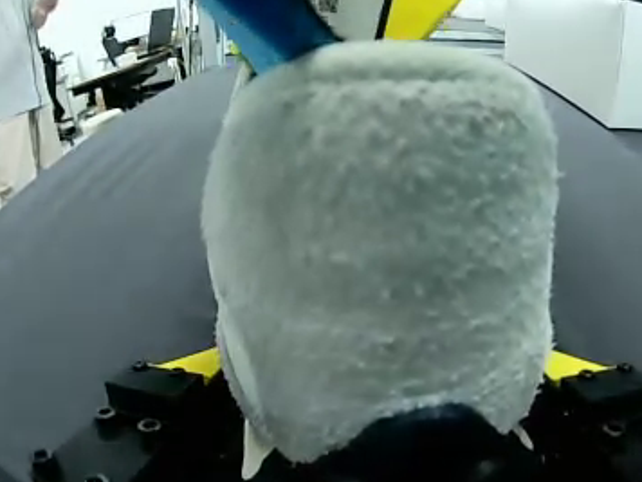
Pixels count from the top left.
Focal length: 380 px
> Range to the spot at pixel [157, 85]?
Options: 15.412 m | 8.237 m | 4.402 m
4.402 m
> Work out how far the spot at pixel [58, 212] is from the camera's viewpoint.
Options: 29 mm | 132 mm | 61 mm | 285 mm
285 mm
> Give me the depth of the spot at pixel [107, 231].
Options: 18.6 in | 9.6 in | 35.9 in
9.6 in
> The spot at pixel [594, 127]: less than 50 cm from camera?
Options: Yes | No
Yes
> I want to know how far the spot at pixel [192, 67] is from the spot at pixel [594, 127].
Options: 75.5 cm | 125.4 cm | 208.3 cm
208.3 cm
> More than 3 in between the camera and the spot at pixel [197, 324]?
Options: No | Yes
Yes
